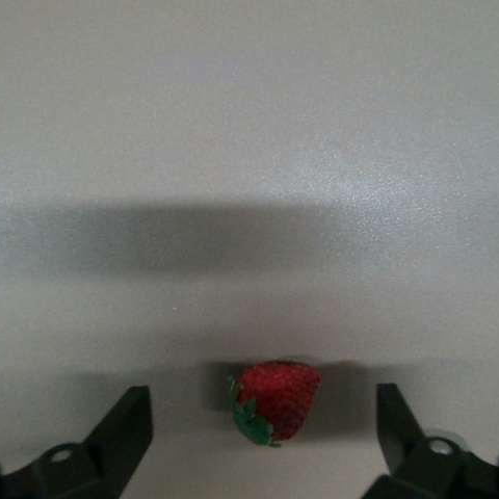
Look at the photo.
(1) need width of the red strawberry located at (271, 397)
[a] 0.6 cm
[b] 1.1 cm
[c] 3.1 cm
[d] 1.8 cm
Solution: [c] 3.1 cm
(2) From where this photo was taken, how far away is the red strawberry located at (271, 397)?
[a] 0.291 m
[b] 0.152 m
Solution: [b] 0.152 m
